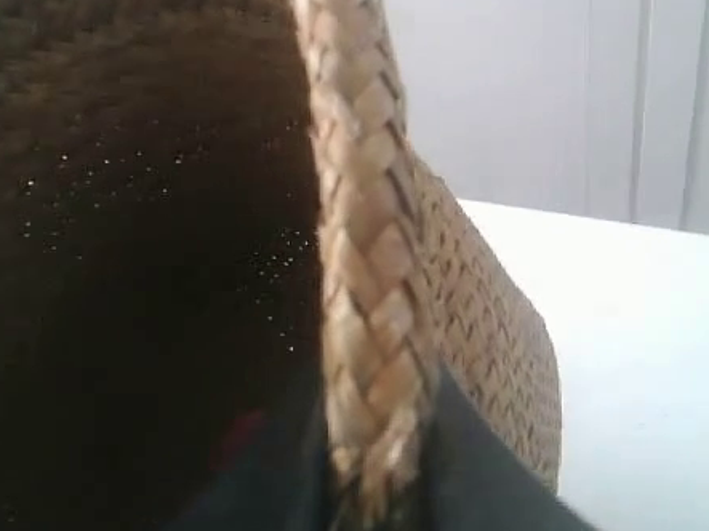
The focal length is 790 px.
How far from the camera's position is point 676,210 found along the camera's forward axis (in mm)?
1042

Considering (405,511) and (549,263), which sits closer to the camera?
(405,511)

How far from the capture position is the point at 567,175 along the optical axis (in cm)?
106.7

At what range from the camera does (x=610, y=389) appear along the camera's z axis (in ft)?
1.495

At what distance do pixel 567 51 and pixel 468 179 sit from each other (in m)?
0.270

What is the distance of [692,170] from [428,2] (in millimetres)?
392

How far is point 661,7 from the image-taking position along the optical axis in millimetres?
842

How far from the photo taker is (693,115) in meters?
0.927

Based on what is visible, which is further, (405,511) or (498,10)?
(498,10)

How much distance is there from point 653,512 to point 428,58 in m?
0.724

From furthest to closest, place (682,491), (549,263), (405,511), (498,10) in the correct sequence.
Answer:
(498,10), (549,263), (682,491), (405,511)

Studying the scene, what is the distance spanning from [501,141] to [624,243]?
559mm

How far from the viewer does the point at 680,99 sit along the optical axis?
36.07 inches

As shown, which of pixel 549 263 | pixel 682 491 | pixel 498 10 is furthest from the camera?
pixel 498 10

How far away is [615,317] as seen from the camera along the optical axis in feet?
1.610

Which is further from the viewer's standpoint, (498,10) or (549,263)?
(498,10)

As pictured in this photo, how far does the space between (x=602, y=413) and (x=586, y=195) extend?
0.685 m

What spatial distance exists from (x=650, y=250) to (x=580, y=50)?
471mm

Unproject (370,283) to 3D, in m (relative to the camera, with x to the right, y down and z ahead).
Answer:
(0.002, 0.002, 0.085)

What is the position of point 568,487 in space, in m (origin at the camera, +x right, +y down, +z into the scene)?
(0.111, 0.114, 0.420)

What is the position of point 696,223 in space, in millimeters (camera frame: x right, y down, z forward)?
(454, -57, 1046)

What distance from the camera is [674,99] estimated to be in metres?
0.920

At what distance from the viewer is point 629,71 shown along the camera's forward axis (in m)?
0.913
